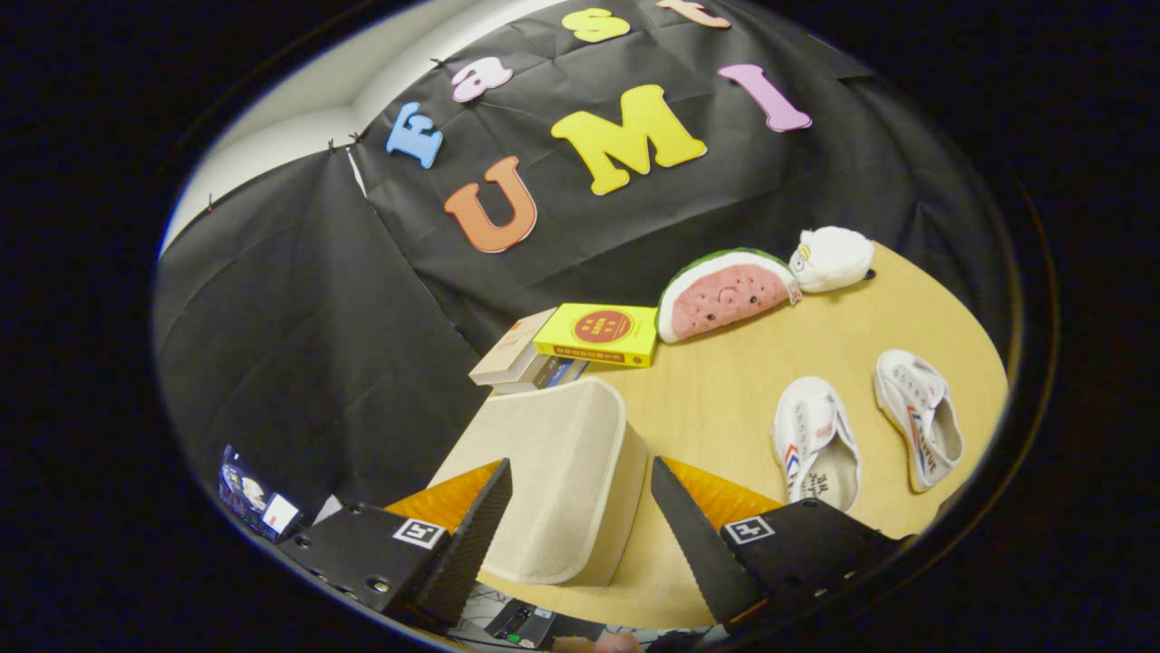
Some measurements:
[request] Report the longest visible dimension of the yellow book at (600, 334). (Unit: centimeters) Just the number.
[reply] 27
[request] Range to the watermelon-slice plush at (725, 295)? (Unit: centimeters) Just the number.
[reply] 51
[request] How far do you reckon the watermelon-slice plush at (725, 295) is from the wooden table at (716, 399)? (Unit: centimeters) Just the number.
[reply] 23
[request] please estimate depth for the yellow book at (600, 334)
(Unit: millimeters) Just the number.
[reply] 636
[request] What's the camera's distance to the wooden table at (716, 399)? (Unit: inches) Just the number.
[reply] 16
